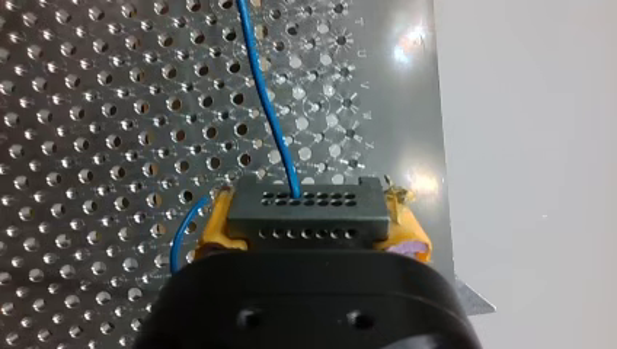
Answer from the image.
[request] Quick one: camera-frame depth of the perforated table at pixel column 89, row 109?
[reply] 27.6 cm.
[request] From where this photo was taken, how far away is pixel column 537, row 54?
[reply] 29.8 cm.
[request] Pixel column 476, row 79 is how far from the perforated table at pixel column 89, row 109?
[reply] 25.4 cm.
